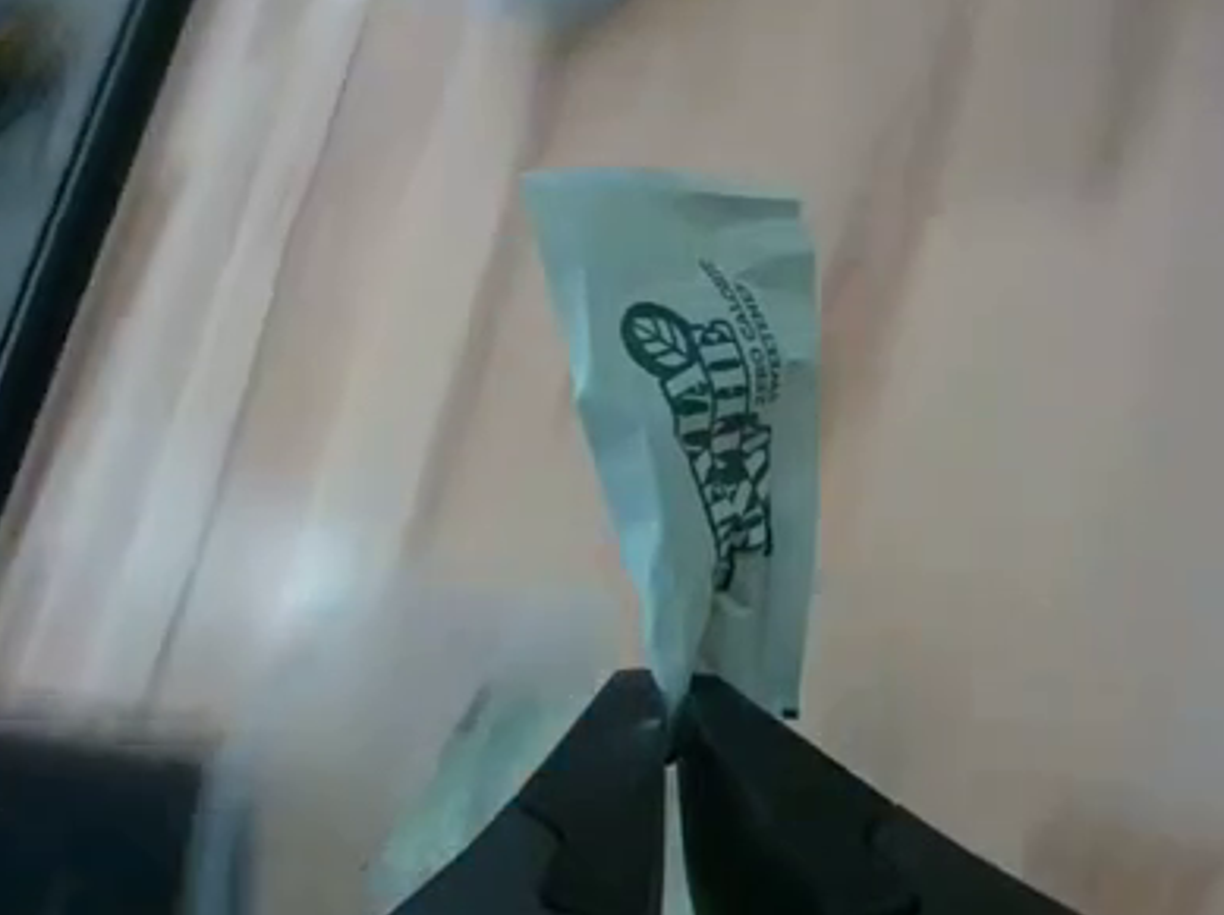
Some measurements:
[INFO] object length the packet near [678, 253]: 62mm
